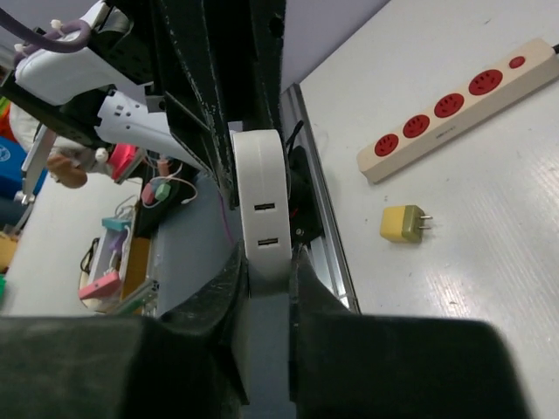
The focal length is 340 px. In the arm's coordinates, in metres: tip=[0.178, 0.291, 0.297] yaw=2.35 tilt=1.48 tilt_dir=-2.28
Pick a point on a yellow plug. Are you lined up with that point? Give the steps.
Yellow plug: pixel (403, 224)
Spot straight below the gripper: (489, 346)
Gap right in the picture ≈ -0.048 m
Gap up in the picture ≈ 0.140 m
Picture right, in the arm's axes = (cos(yaw), sin(yaw)) = (cos(2.35), sin(2.35)) = (-0.703, 0.711)
Picture up, in the arm's axes = (-sin(yaw), cos(yaw)) = (-0.711, -0.703)
Move = gap right × picture right + gap up × picture up = -0.048 × (-0.703, 0.711) + 0.140 × (-0.711, -0.703) = (-0.066, -0.133) m
New position = tip + move = (0.178, 0.291) + (-0.066, -0.133) = (0.112, 0.158) m
Distance to move = √((-0.066)² + (-0.133)²) = 0.148 m
Lined up (within 0.02 m)? 0.148 ≥ 0.02, so no
